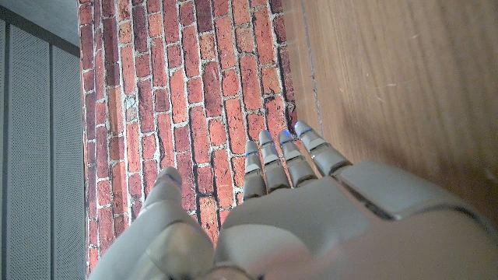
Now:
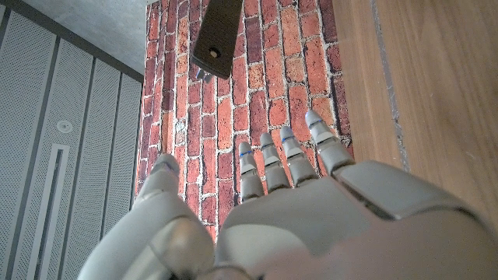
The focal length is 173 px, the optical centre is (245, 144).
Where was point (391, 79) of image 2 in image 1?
[310, 41]
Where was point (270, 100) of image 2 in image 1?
[223, 71]
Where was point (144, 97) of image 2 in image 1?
[83, 71]
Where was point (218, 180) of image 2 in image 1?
[176, 154]
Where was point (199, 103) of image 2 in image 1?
[149, 77]
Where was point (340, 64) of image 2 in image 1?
[285, 34]
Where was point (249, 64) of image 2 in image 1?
[200, 34]
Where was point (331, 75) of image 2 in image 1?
[277, 45]
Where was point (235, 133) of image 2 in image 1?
[190, 106]
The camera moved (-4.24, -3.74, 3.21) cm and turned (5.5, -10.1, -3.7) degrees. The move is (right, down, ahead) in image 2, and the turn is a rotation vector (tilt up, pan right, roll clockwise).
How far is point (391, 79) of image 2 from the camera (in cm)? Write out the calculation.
In image 1: (310, 41)
Lens distortion: small, but non-square pixels can throw off triangulation
Depth by eye ≈ 25.5 cm
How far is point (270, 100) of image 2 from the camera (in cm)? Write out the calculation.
In image 1: (223, 71)
Lens distortion: small, but non-square pixels can throw off triangulation
Depth by eye ≈ 61.1 cm
